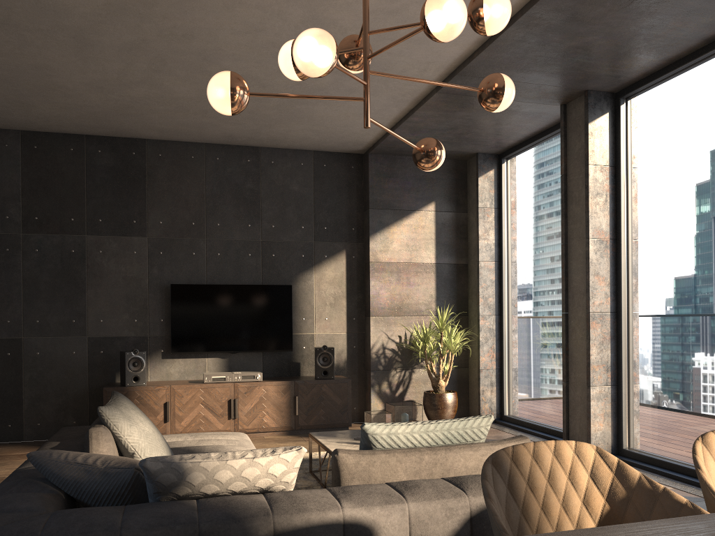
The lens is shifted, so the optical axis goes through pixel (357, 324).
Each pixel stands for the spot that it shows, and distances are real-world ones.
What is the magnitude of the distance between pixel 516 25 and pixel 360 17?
3.23 ft

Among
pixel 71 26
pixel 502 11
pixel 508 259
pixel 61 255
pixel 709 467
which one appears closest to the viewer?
pixel 709 467

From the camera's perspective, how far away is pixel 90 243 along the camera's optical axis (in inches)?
245

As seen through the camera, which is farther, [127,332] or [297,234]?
[297,234]

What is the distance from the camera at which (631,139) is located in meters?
4.94

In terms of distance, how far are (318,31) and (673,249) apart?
3.28 m

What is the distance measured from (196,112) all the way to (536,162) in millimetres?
3351

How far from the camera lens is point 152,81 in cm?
486

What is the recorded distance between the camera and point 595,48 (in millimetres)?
4236

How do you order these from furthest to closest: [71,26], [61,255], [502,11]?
[61,255]
[71,26]
[502,11]

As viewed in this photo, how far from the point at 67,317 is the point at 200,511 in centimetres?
500

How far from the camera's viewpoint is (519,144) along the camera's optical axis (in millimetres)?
6511

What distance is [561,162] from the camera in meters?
5.35

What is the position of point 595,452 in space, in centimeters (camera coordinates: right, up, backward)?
(62, -33, -159)

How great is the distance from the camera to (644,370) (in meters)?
4.83

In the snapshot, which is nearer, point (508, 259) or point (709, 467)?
point (709, 467)

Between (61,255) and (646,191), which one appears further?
(61,255)

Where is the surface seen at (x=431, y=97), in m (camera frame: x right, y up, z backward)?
(0.62, 1.89, -5.13)

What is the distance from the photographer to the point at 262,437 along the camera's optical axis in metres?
6.16

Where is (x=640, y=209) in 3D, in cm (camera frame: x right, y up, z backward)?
(223, 91, -485)

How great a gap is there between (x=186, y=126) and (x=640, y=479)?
554 centimetres

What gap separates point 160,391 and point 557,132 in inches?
178

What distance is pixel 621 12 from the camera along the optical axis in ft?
12.3
